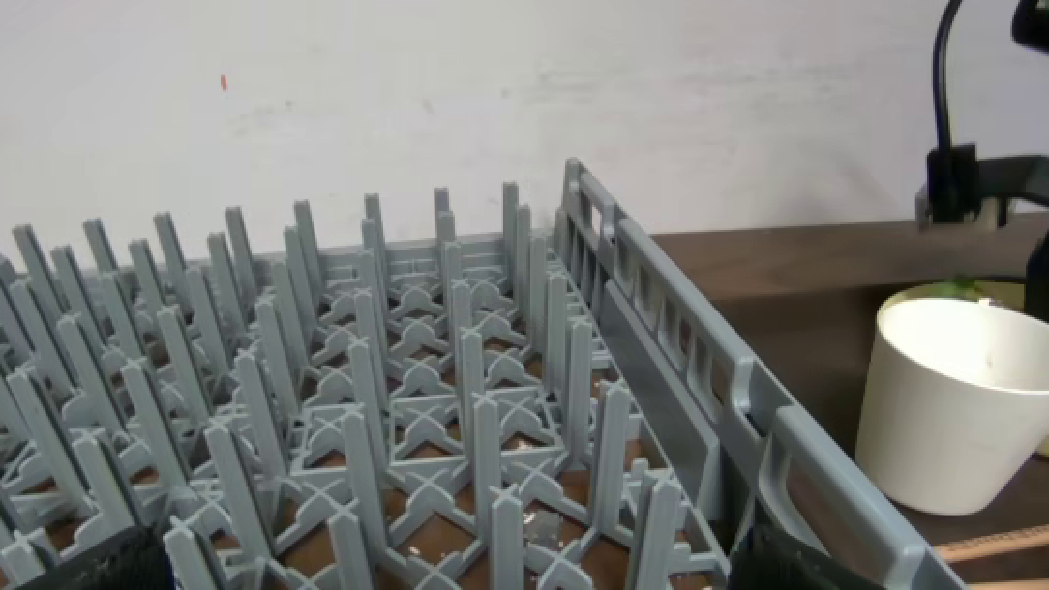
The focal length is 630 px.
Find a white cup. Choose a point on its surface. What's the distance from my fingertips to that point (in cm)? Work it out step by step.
Where the fingertips would meet: pixel (436, 562), depth ≈ 9.5 cm
White cup: pixel (960, 397), depth ≈ 26.3 cm
Forward = object depth − fingertip depth = 26.3 − 9.5 = 16.8 cm
Right of the fingertips ≈ 22.0 cm
Down from the fingertips ≈ -0.9 cm
Straight-line distance = √(forward² + right² + down²) = √(16.8² + 22.0² + (-0.9)²) = 27.7 cm
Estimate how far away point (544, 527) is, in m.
0.299
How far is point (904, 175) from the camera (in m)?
0.577
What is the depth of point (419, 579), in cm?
26.9
